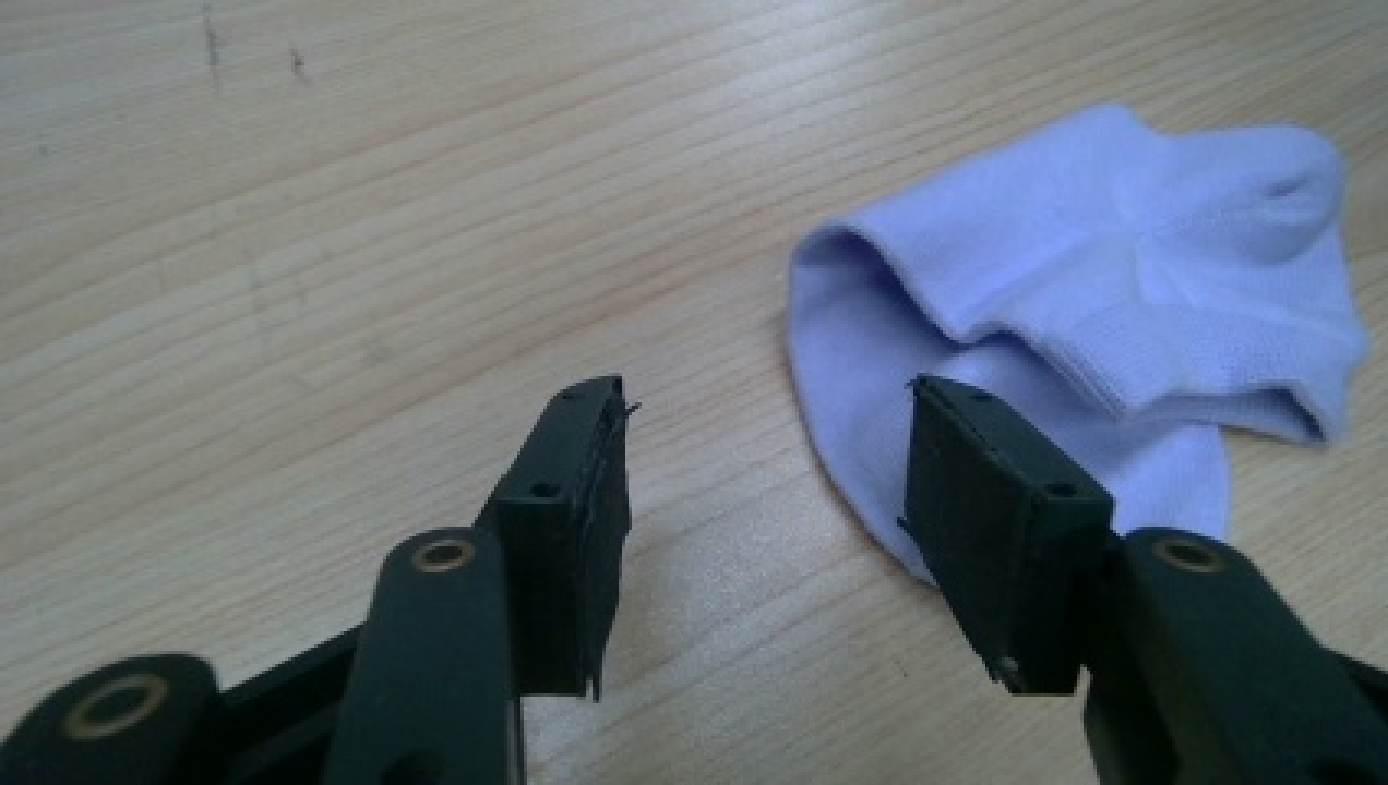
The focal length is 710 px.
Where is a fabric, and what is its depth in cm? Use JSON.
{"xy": [1101, 273], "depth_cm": 13.2}
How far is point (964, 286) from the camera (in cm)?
12.9
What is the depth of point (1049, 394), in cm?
11.5
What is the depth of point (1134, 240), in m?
0.14
